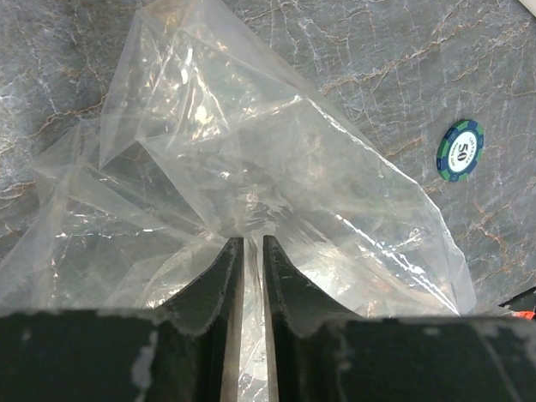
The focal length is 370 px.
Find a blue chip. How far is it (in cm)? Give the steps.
Location: (462, 142)
Endpoints: (446, 179), (474, 122)
Size in pixels = √((474 − 446)² + (179 − 122)²) = 64 px
Actual size ≈ 3.9 cm
Distance = focal length × actual size / size in pixels = 370 × 3.9 / 64 = 22.5 cm
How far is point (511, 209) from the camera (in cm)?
29.1
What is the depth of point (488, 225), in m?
0.283
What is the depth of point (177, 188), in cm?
15.9
